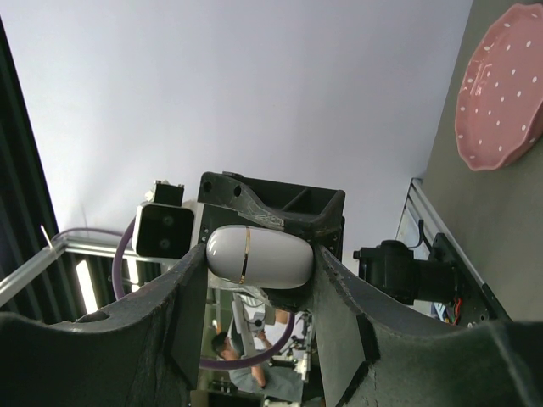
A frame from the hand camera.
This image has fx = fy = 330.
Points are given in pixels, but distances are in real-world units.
I want to know how far the spot at pixel (334, 306) is from the spot at pixel (532, 319). Round it. Answer: 37 centimetres
Given the spot at pixel (534, 303) and the spot at pixel (187, 127), return the one closer to the camera. Answer: The spot at pixel (534, 303)
How far does the spot at pixel (340, 93) lie from the point of view of this shot? Round it. Answer: 68 centimetres
How much distance separates the camera from the spot at pixel (532, 319)? Round it. Answer: 35 centimetres
